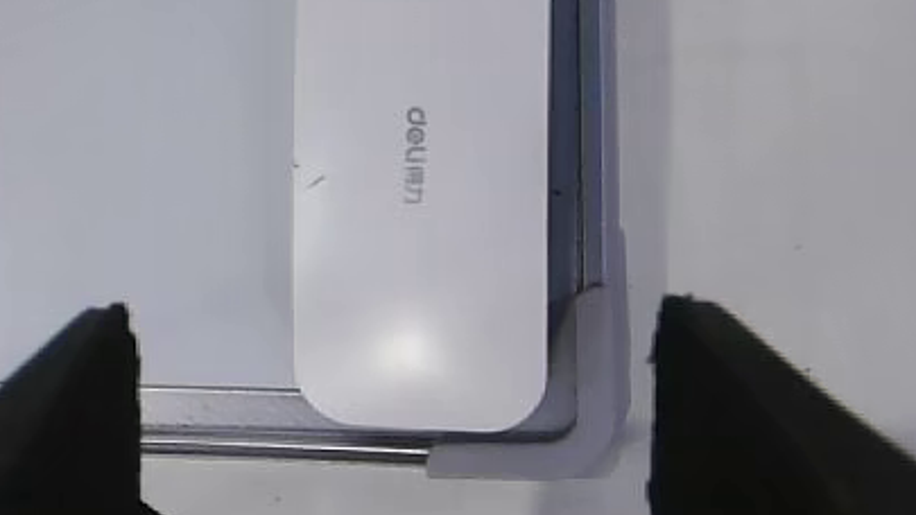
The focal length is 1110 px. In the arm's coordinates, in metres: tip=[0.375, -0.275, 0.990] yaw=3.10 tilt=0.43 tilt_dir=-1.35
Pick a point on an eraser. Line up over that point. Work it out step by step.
Eraser: pixel (421, 156)
Where the gripper would land: (446, 241)
Error right in the image ≈ -0.006 m
Error up in the image ≈ 0.020 m
Image right, in the arm's axes = (cos(yaw), sin(yaw)) = (cos(3.10), sin(3.10)) = (-0.999, 0.042)
Image up, in the arm's axes = (-sin(yaw), cos(yaw)) = (-0.042, -0.999)
Move = error right · image right + error up · image up = -0.006 · (-0.999, 0.042) + 0.020 · (-0.042, -0.999) = (0.005, -0.020) m
Target = tip + move = (0.375, -0.275) + (0.005, -0.020) = (0.380, -0.295) m
Length of the move = √(0.005² + (-0.020)²) = 0.021 m
Lined up to begin with (within 0.02 m)? 0.021 ≥ 0.02, so no
